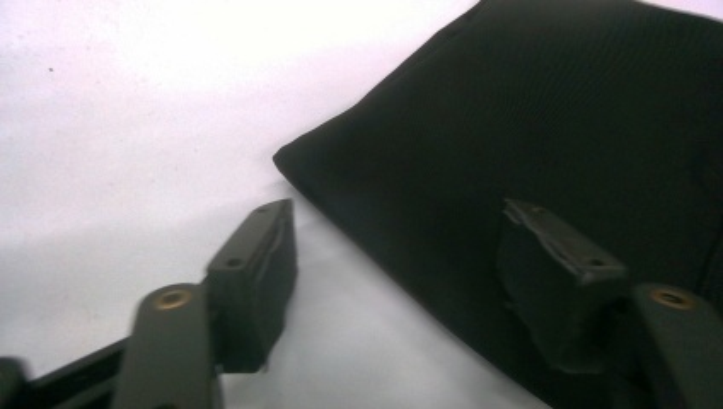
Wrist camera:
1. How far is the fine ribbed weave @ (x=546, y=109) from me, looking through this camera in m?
Approx. 0.131m.
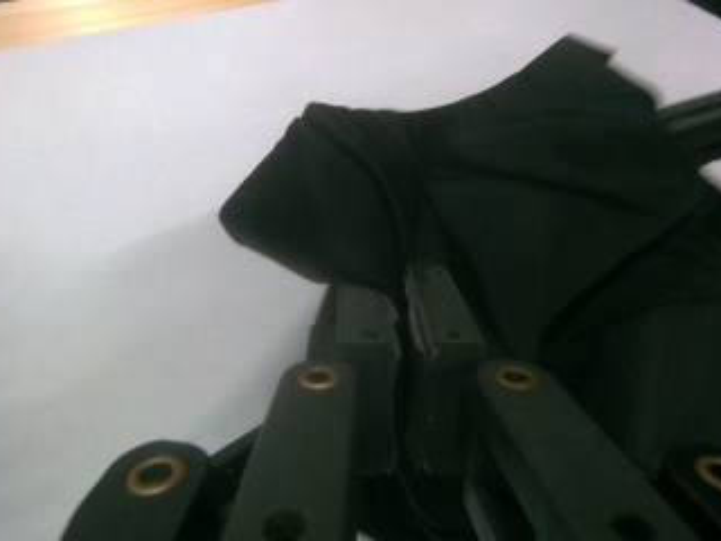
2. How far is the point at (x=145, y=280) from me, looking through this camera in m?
Approx. 0.198m.
